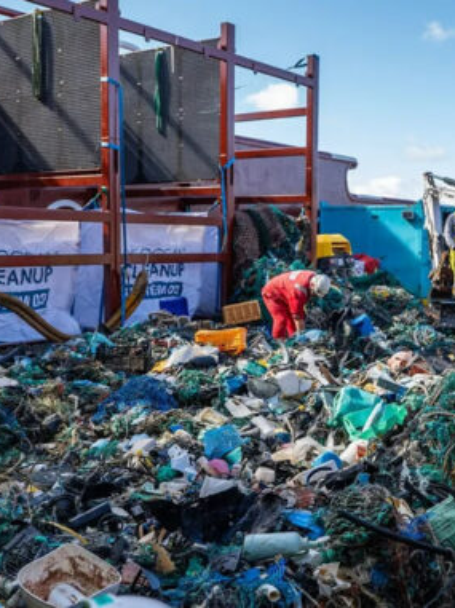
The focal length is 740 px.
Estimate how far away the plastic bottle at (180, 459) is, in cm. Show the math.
Opposite edges: (167, 452), (197, 471)
True size ≈ 24.2 cm
Size in pixels = √((197 − 167)² + (471 − 452)²) = 36 px
Distance = focal length × true size ÷ size in pixels = 740 × 24.2 ÷ 36 = 497.4 cm
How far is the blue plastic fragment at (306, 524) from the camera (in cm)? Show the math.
Opposite edges: (284, 511), (324, 535)
True size ≈ 25.1 cm
Size in pixels = √((324 − 284)² + (535 − 511)²) = 47 px
Distance = focal length × true size ÷ size in pixels = 740 × 25.1 ÷ 47 = 395.2 cm
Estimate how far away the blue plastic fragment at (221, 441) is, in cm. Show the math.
Opposite edges: (200, 440), (243, 440)
True size ≈ 31.7 cm
Size in pixels = 243 − 200 = 43 px
Distance = focal length × true size ÷ size in pixels = 740 × 31.7 ÷ 43 = 545.5 cm
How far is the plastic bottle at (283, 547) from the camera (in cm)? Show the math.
Opposite edges: (241, 547), (316, 542)
True size ≈ 36.3 cm
Size in pixels = √((316 − 241)² + (547 − 542)²) = 75 px
Distance = focal length × true size ÷ size in pixels = 740 × 36.3 ÷ 75 = 358.2 cm
